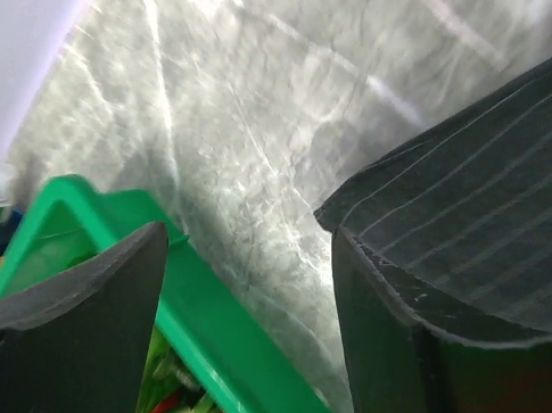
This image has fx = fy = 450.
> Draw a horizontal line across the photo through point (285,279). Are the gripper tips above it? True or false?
True
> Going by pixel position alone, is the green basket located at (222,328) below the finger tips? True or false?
True
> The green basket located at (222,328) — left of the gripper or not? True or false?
True
